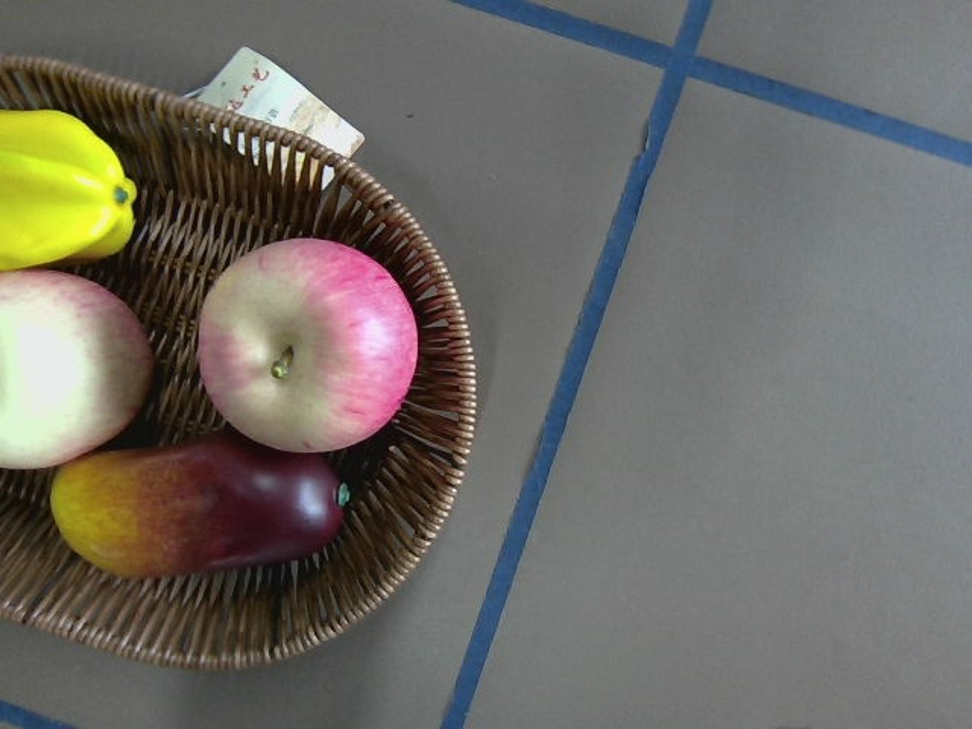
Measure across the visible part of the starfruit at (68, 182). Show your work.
Physical size ≈ 5.7 cm
Endpoints: (68, 114), (68, 260)
Size in the image = 260 − 114 = 146 px
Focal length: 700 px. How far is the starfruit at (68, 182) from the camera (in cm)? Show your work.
Depth = focal length × physical size ÷ size in the image = 700 × 5.7 ÷ 146 = 27.3 cm
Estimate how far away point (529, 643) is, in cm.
33.2
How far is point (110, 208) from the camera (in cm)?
27.9
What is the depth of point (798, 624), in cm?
32.6
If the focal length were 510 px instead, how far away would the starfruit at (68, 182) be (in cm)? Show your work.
Depth = focal length × physical size ÷ size in the image = 510 × 5.7 ÷ 146 = 19.9 cm
